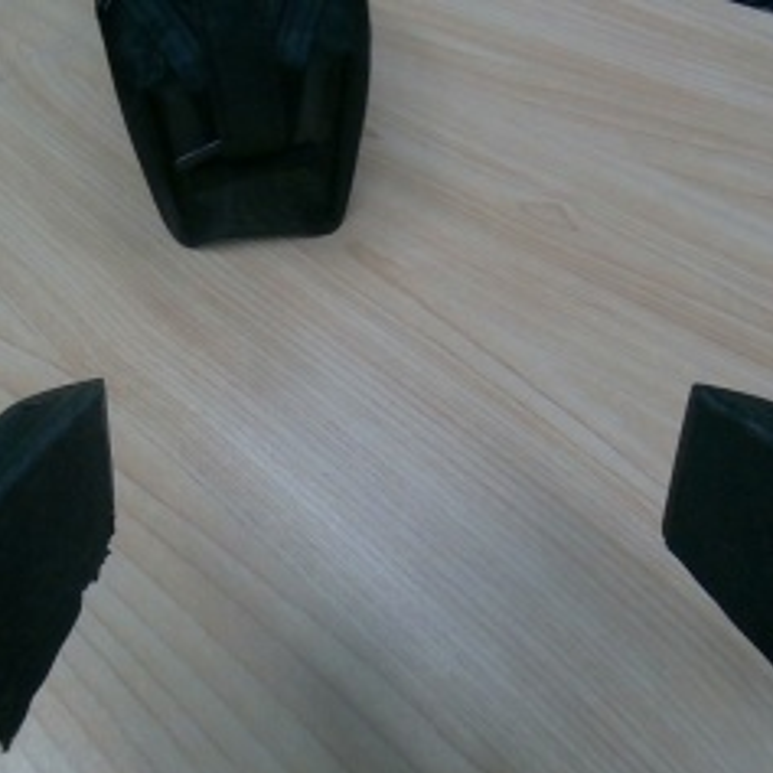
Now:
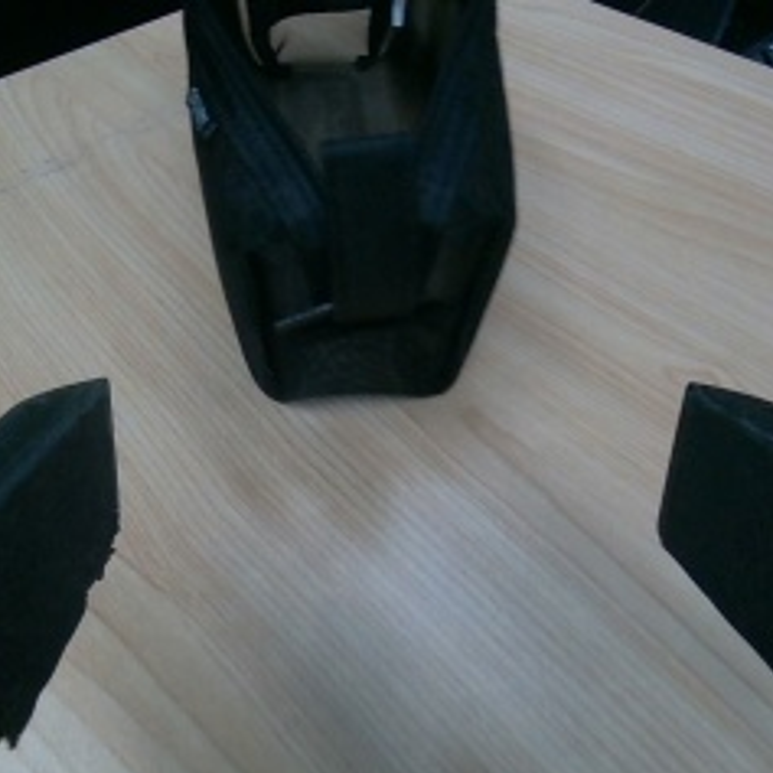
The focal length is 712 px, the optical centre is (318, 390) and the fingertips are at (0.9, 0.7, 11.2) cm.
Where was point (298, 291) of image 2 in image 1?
[191, 129]
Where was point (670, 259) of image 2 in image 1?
[528, 123]
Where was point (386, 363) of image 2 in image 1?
[278, 206]
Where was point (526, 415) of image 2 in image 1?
[401, 244]
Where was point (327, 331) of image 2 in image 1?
[222, 169]
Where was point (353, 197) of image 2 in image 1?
[224, 39]
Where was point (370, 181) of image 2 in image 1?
[236, 24]
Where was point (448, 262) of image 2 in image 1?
[314, 101]
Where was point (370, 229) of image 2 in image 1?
[241, 64]
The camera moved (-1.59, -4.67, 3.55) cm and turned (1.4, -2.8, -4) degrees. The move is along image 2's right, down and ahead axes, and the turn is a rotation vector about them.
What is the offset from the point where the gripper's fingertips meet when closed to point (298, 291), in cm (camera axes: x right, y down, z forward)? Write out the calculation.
Match in image 1: (191, 129)
Lens distortion: small
Without the rotation = (191, 129) rotated by (-1.4, 2.8, 4) degrees = (245, 143)
Parallax in y = 143 - 291 = -148 px
Pixels from centre = 143 - 390 = -247 px
Depth = (focal length * move down - pixels from centre * move ahead) / parallax = (712 * (-4.67) - (-247) * 3.55) / (-148) = (-3325.04 - (-876.85)) / (-148) = -2448.19 / (-148) = 16.5 cm
Right of the camera = (x - centre x) * depth / focal length = (298 - 318) * 16.5 / 712 = -0.5 cm
Down from the camera = (y - centre y) * depth / focal length = (291 - 390) * 16.5 / 712 = -2.3 cm
Offset = (right, down, depth) - fingertips = (-0.5, -2.3, 16.5) - (0.9, 0.7, 11.2) = (-1.4, -3.0, 5.3) cm
Between the fingers? no
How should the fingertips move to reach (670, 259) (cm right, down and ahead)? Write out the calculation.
Match in image 1: (528, 123)
Lens distortion: small
Without the rotation = (528, 123) rotated by (-1.4, 2.8, 4) degrees = (582, 155)
Parallax in y = 155 - 259 = -104 px
Pixels from centre = 155 - 390 = -235 px
Depth = (focal length * move down - pixels from centre * move ahead) / parallax = (712 * (-4.67) - (-235) * 3.55) / (-104) = (-3325.04 - (-834.25)) / (-104) = -2490.79 / (-104) = 23.9 cm
Right of the camera: about 11.9 cm
Down from the camera: about -4.5 cm
Offset = (right, down, depth) - fingertips = (11.9, -4.5, 23.9) - (0.9, 0.7, 11.2) = (11.0, -5.2, 12.7) cm
Between the fingers? no
